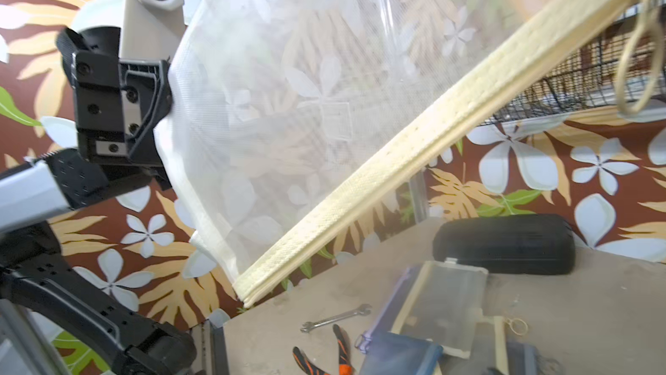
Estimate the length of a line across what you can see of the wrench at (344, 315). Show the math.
True size: about 15.1 cm
Opposite edges: (300, 330), (370, 307)
Size in pixels = sqrt((370 - 300)^2 + (330 - 307)^2) = 74 px
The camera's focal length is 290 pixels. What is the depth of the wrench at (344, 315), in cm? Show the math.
Distance from the camera = focal length * true size / size in pixels = 290 * 15.1 / 74 = 59.2 cm
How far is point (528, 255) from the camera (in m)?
0.528
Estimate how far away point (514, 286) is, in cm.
53.1
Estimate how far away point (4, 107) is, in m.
0.515
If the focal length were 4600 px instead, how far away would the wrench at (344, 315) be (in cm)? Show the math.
Distance from the camera = focal length * true size / size in pixels = 4600 * 15.1 / 74 = 938.6 cm
